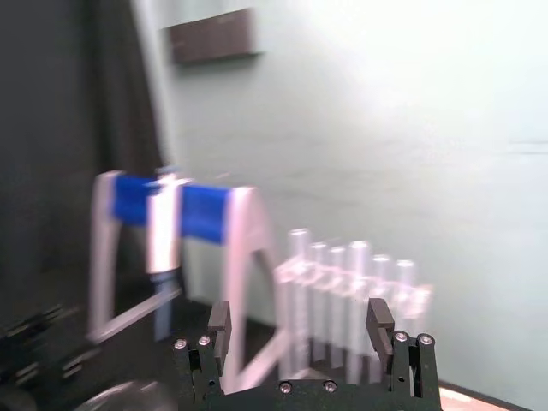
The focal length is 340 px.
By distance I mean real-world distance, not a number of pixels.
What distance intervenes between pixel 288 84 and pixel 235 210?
0.46 metres

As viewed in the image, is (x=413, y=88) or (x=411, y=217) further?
(x=411, y=217)

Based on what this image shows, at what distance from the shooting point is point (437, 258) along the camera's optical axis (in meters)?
0.69

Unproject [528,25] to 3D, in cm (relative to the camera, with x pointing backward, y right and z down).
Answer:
(-51.9, 39.6, -28.1)

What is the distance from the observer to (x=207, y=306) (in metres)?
0.65

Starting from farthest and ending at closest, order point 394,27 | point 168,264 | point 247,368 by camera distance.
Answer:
point 394,27 → point 247,368 → point 168,264

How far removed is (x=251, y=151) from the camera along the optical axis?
2.797ft

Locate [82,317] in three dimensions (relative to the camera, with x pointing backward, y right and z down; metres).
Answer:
(-0.634, -0.361, 0.211)

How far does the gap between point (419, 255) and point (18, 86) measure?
914 mm

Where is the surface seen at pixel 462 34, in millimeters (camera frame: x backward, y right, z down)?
(-564, 320, -290)

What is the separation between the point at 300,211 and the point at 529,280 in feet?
1.56

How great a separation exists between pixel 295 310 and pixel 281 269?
0.06 metres

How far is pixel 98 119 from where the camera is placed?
2.726 feet

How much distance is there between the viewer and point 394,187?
693 mm

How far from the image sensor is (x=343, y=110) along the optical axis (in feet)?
2.31

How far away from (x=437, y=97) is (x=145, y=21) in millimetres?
715

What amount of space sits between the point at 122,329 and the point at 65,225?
0.38 meters

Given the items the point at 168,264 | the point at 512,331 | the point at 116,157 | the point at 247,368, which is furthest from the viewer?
the point at 116,157

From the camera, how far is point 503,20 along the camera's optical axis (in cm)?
53.2

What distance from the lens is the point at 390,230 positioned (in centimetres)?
72.2

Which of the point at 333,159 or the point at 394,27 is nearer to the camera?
the point at 394,27

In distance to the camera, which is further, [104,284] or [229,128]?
[229,128]

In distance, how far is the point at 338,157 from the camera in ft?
2.42
